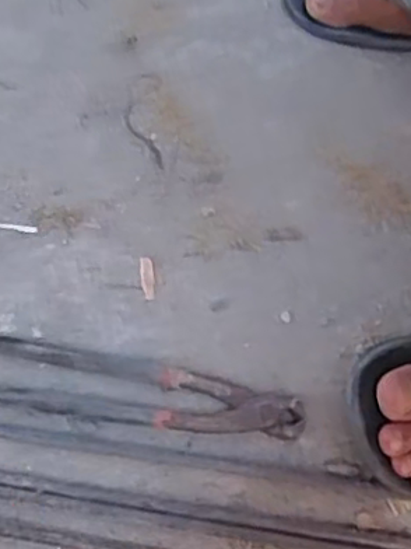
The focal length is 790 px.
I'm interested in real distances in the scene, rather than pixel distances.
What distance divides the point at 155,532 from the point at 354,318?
20.3 cm

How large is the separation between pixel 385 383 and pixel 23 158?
0.294 meters

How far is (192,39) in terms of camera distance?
24.49 inches

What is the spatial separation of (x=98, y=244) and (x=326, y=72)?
22.9cm

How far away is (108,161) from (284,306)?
0.166 metres

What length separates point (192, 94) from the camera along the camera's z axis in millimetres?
609

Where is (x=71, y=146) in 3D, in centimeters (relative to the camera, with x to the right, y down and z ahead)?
(-10.0, -9.6, 58.3)

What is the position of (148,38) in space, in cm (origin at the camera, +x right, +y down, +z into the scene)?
(-4.4, -18.2, 60.8)

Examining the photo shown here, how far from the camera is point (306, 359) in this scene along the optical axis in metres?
0.572

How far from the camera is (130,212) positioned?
579 mm

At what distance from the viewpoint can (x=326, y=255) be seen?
591mm

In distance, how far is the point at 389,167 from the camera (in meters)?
0.618

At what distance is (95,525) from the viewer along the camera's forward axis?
0.518m

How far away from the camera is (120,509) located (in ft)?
1.688

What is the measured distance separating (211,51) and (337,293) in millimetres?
210

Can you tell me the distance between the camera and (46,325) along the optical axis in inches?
21.37

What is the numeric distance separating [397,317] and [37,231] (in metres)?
0.265

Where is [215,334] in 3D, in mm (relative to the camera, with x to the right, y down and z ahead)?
(6, 41, 562)
